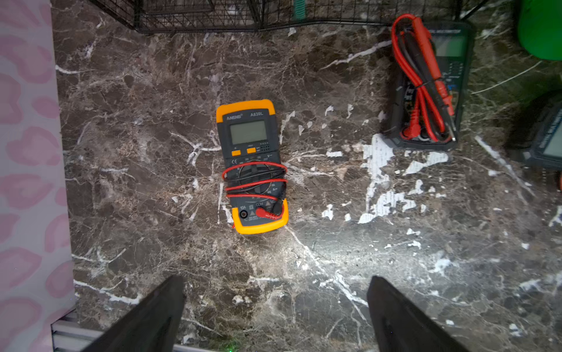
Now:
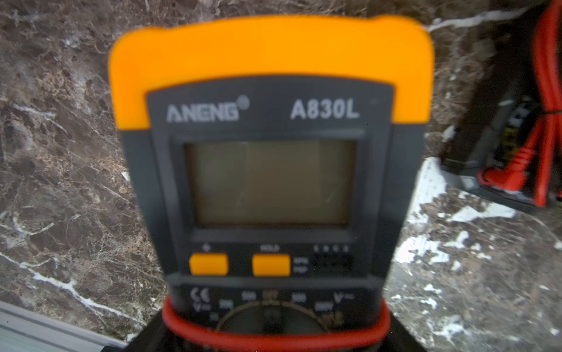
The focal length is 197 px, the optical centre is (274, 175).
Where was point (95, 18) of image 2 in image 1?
[152, 105]
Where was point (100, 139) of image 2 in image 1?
[156, 178]
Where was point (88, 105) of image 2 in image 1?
[148, 157]
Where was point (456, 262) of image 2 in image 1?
[422, 206]
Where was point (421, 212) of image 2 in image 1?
[383, 173]
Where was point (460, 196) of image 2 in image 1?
[405, 155]
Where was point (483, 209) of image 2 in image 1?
[425, 160]
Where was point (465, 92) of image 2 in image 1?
[382, 89]
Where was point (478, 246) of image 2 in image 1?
[433, 189]
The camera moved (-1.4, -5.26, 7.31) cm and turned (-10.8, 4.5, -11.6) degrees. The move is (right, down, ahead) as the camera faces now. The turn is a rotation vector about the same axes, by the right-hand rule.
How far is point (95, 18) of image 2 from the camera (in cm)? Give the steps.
In image 1: (152, 105)
Lens distortion: small, but non-square pixels can throw off triangulation
Depth ~ 17.0 cm
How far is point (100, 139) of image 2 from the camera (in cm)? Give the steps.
In image 1: (156, 178)
Lens distortion: small
Without the rotation = (156, 178) rotated by (10.8, -4.5, 11.6) degrees = (136, 112)
Shift in x = 136 - 100 = 36 px
Pixels from centre = 136 - 274 = -138 px
Depth = (focal length * move right - pixels from centre * move ahead) / shift = (197 * (-1.4) - (-138) * 7.31) / 36 = (-275.8 - (-1008.78)) / 36 = 732.98 / 36 = 20.4 cm
